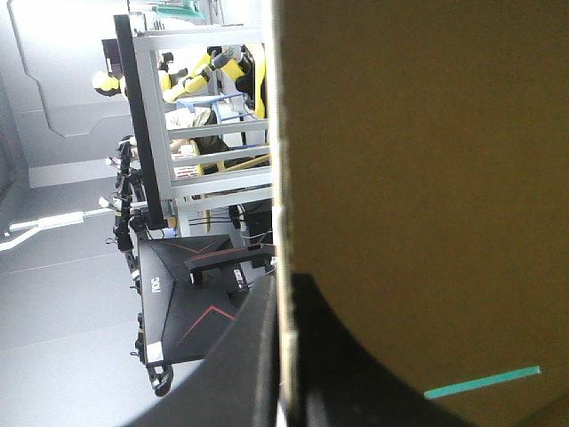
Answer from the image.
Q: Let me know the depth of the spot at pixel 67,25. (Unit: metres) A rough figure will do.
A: 4.6
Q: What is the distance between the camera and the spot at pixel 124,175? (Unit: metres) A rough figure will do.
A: 2.1
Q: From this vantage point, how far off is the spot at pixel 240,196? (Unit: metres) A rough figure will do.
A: 2.1
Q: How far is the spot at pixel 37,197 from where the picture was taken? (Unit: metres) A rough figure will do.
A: 4.5
